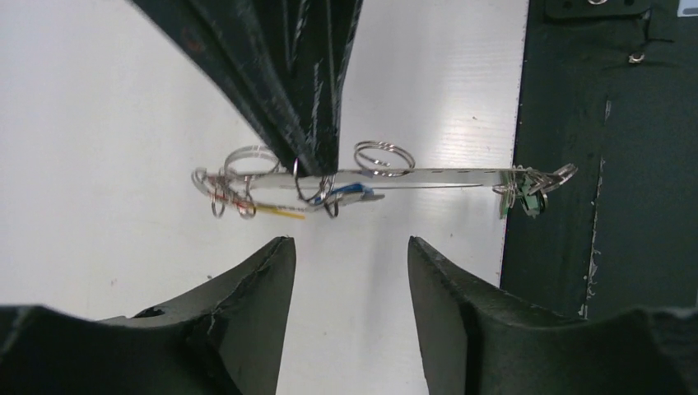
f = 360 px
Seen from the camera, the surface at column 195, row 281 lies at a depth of 38 cm.
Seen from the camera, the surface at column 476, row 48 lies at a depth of 29 cm.
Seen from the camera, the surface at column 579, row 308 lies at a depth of 27 cm.
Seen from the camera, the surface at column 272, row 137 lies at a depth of 11 cm.
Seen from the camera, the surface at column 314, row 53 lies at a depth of 11 cm.
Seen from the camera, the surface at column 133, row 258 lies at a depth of 41 cm.
